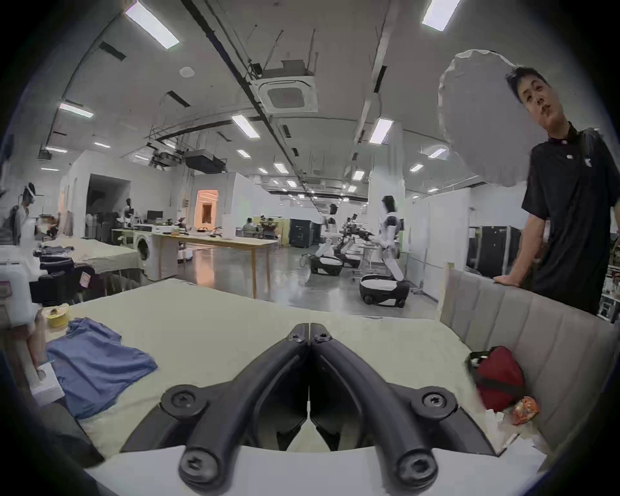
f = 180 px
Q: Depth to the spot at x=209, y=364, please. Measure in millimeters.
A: 483
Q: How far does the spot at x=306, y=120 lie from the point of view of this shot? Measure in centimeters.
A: 572.5
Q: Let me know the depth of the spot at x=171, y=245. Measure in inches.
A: 93.5
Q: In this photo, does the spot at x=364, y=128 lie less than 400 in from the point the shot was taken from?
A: yes
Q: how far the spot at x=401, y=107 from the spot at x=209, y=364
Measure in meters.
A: 6.639
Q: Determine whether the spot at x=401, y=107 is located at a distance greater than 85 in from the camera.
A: yes
